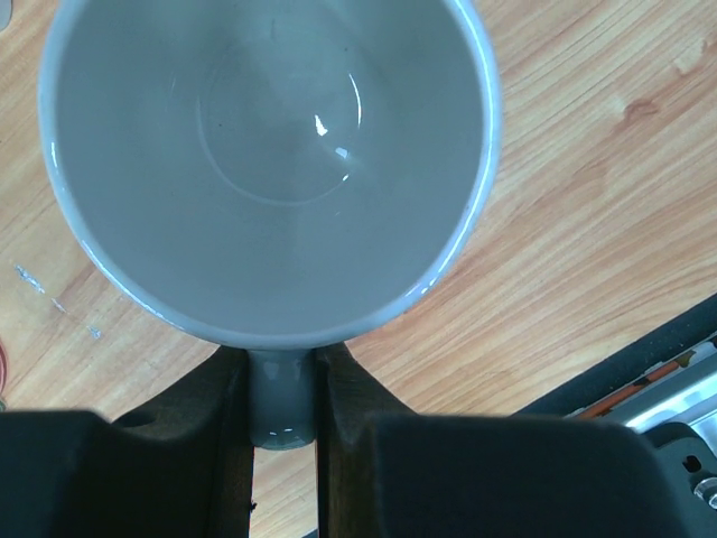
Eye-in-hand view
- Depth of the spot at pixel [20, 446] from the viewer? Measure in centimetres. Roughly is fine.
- The distance between the lens and the spot at pixel [20, 446] is 3 cm.
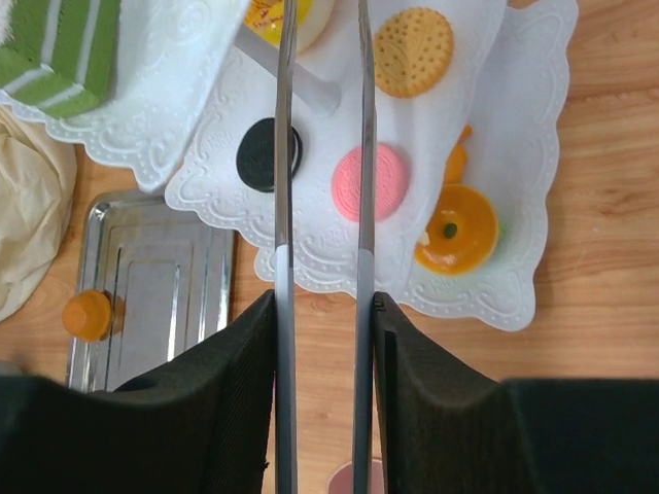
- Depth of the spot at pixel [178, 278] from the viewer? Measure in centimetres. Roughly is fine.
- The distance between the lens and the spot at pixel [178, 278] is 50 cm.
